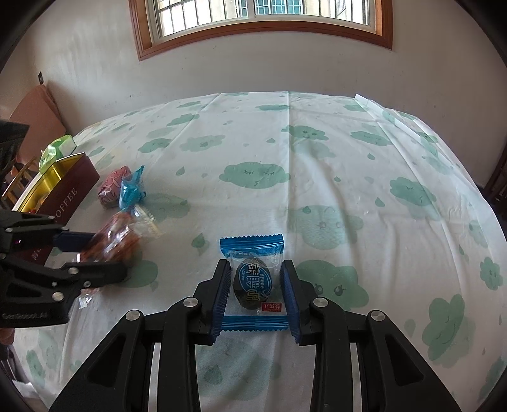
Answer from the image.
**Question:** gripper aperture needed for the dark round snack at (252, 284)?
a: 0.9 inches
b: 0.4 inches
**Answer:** a: 0.9 inches

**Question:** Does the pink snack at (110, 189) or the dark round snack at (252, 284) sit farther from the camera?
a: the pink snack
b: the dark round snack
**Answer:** a: the pink snack

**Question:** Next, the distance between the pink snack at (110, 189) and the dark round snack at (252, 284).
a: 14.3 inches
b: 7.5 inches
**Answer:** b: 7.5 inches

